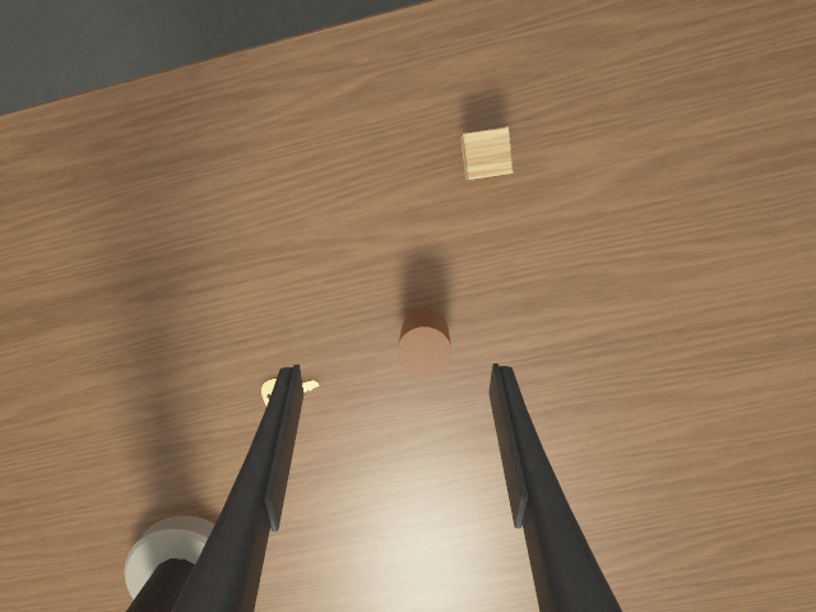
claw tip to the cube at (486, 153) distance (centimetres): 23.7
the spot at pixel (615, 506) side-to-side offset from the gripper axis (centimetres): 16.5 to the right
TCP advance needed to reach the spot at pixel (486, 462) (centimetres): 16.1
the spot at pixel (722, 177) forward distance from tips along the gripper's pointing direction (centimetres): 23.9
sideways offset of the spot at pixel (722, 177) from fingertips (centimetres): 21.6 to the right
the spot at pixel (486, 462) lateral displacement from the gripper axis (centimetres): 6.5 to the right
